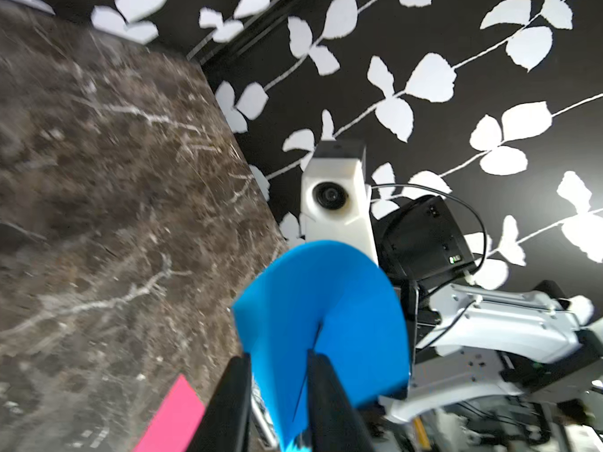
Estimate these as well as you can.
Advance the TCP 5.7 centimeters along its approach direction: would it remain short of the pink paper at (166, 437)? Yes.
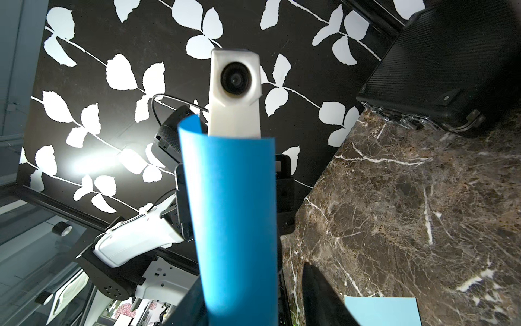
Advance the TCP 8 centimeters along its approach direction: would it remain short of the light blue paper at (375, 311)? Yes.
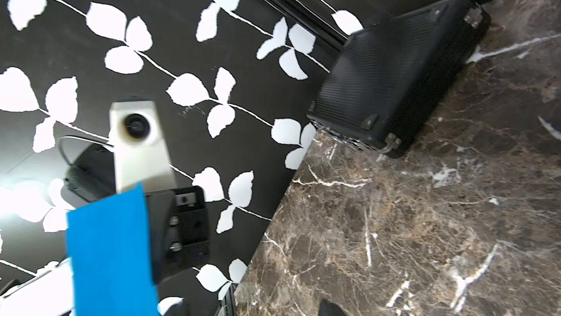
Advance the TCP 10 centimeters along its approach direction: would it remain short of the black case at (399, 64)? Yes.
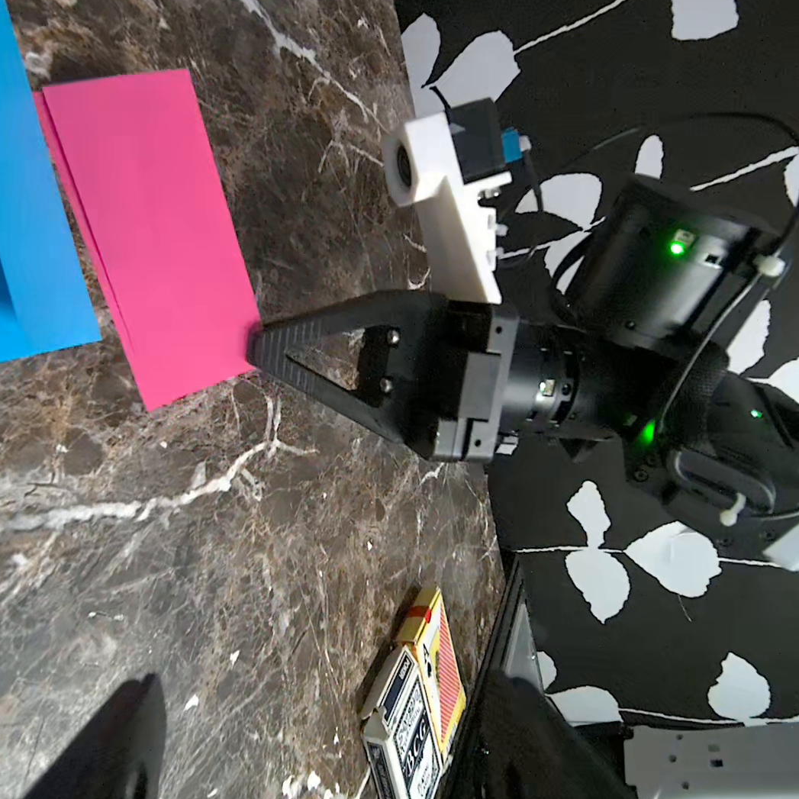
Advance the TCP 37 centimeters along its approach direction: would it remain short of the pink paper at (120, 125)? No.
